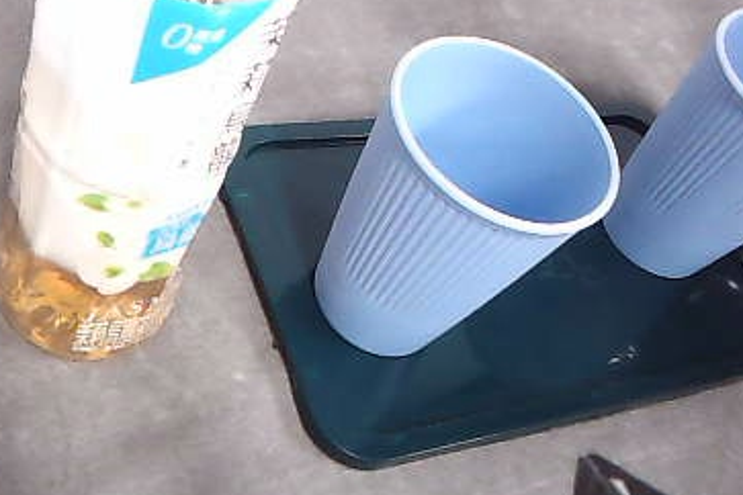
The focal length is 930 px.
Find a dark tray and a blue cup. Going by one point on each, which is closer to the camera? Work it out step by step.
Dark tray: pixel (588, 336), depth ≈ 41.0 cm
Blue cup: pixel (490, 162), depth ≈ 35.0 cm
Depths: 35.0 < 41.0
Closer to the camera: blue cup
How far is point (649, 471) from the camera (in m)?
0.39
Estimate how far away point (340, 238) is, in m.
0.34
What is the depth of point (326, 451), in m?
0.34
